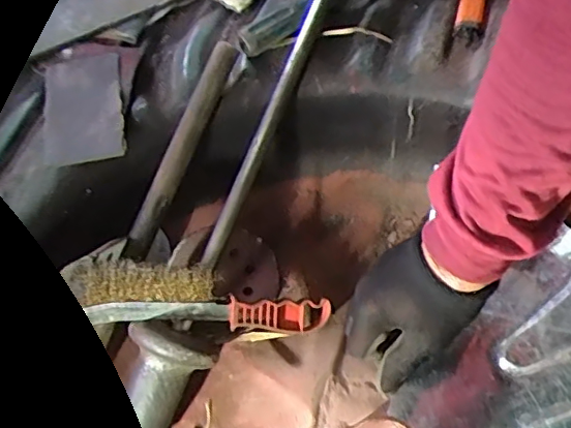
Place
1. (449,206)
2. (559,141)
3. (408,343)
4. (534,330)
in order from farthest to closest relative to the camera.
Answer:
(534,330), (408,343), (449,206), (559,141)

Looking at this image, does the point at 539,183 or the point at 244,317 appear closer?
the point at 539,183

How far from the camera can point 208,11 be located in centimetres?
61.1

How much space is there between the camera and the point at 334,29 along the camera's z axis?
1.807ft

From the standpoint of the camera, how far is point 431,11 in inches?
21.93

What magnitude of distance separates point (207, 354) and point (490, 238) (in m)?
0.248

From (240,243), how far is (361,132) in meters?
0.169

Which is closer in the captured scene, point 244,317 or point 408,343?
point 408,343

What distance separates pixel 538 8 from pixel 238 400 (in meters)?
0.395

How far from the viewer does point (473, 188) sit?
1.320 ft

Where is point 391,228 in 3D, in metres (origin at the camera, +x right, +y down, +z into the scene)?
(0.112, 0.016, 0.616)

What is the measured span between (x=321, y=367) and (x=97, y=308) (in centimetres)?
19.8

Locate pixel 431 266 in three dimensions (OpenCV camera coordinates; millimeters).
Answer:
(111, 40, 444)

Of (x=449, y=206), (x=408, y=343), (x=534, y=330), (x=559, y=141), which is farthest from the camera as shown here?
(x=534, y=330)

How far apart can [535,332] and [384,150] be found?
224 millimetres

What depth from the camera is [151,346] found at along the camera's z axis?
18.84 inches

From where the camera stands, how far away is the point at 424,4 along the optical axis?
567mm

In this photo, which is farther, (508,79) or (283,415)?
(283,415)

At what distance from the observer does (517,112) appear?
35.8 cm

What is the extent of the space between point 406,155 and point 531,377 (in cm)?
23.9

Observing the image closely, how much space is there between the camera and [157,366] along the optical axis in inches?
19.17

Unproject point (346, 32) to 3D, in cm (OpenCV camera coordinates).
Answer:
(5.8, -17.3, 55.5)

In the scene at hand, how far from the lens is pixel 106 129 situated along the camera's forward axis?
1.746 feet
